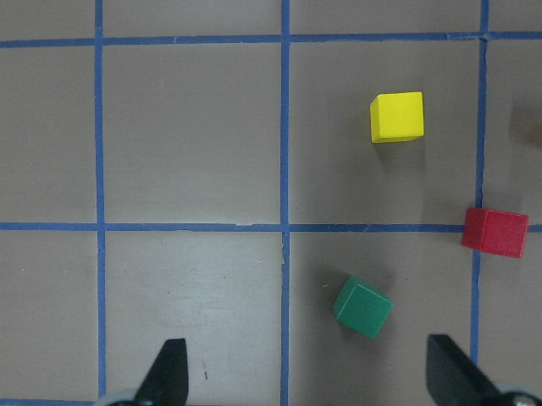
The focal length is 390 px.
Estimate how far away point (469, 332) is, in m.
0.494
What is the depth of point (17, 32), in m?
0.506
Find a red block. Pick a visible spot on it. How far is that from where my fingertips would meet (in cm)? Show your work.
Where the fingertips would meet: at (303, 344), depth ≈ 16.0 cm
Red block: at (494, 232), depth ≈ 44.0 cm
Forward = object depth - fingertip depth = 44.0 - 16.0 = 28.0 cm
Right of the fingertips ≈ 23.5 cm
Down from the fingertips ≈ -2.5 cm
Straight-line distance = √(forward² + right² + down²) = √(28.0² + 23.5² + (-2.5)²) = 36.6 cm
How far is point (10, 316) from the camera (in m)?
0.520
